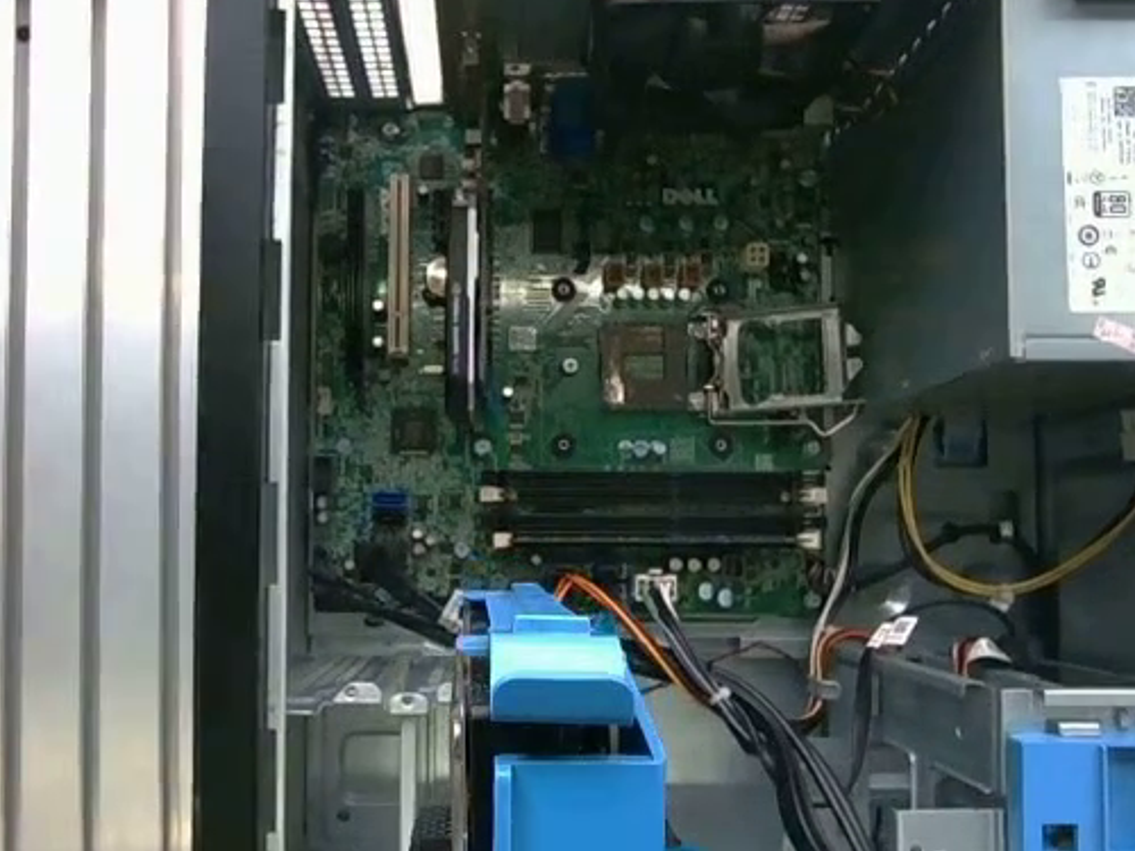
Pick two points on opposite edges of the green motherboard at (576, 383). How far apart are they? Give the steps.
Physical size ≈ 19.7 cm
Opposite edges: (570, 568), (585, 162)
Apparent size = √((585 - 570)² + (568 - 162)²) = 406 px
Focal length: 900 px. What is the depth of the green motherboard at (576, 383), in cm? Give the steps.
Distance from the camera = focal length × physical size / apparent size = 900 × 19.7 / 406 = 43.7 cm
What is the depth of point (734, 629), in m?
0.43
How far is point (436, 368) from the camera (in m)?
0.43
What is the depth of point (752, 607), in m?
0.43
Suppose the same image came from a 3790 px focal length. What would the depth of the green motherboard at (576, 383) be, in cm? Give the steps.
Distance from the camera = focal length × physical size / apparent size = 3790 × 19.7 / 406 = 183.9 cm
